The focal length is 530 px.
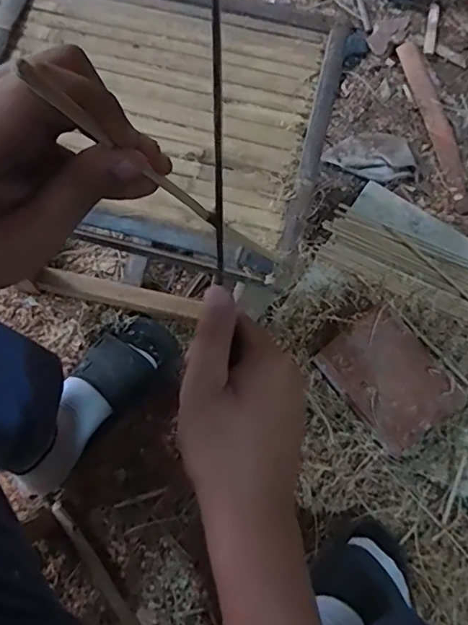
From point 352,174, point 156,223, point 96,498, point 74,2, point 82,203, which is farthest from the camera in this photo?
point 352,174

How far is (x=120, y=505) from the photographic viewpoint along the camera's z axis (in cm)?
78.6

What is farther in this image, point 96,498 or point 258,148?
point 96,498

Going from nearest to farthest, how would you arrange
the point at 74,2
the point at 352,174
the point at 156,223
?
the point at 156,223 → the point at 74,2 → the point at 352,174

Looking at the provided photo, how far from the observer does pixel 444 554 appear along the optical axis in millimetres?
794

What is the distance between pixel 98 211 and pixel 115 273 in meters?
0.36

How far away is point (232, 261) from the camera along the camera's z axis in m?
0.54

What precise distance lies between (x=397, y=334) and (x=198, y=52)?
48.2cm

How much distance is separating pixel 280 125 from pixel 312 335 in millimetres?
356

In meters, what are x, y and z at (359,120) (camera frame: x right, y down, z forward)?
(0.228, -0.351, 0.957)

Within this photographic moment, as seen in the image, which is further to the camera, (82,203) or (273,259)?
(273,259)

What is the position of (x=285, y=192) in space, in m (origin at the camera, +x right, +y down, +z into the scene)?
(0.055, -0.130, 0.563)

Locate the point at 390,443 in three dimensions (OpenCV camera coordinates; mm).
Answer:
(220, 182, 793)

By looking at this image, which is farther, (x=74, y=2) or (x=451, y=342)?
(x=451, y=342)

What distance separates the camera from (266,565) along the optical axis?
31.0 cm

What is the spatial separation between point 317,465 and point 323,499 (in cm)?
4.6

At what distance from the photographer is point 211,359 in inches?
12.19

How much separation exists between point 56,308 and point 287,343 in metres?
0.38

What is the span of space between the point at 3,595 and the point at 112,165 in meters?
0.40

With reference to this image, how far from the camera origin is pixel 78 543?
766 mm

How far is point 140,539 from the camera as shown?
78.5cm

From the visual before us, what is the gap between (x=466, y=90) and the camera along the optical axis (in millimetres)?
979

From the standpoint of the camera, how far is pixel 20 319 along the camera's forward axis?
0.85m
